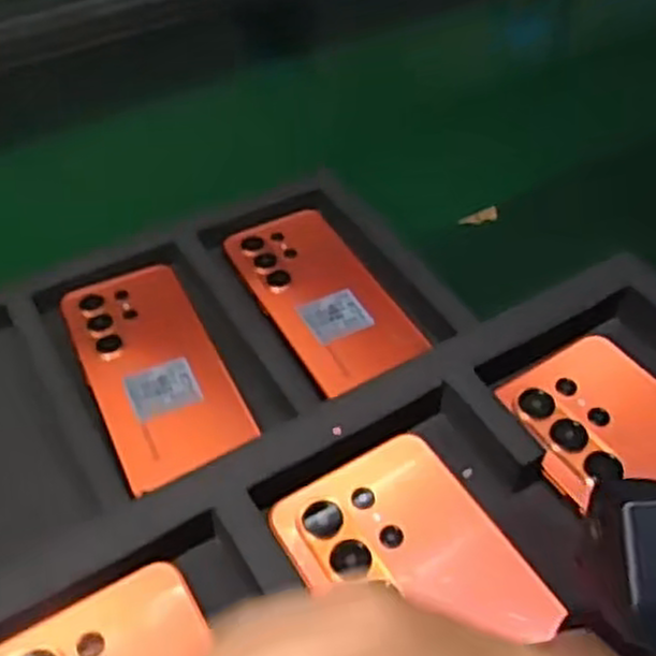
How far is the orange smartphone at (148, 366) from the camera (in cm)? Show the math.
Edges: (102, 281), (196, 469)
True size across the line of sight ≈ 13.0 cm
Size in pixels = √((196 − 102)² + (469 − 281)²) = 210 px
Focal length ≈ 800 px
Depth = focal length × true size ÷ size in pixels = 800 × 13.0 ÷ 210 = 49.5 cm
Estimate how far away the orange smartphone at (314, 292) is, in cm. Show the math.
Edges: (271, 220), (383, 374)
True size across the line of sight ≈ 12.7 cm
Size in pixels = √((383 − 271)² + (374 − 220)²) = 190 px
Depth = focal length × true size ÷ size in pixels = 800 × 12.7 ÷ 190 = 53.5 cm
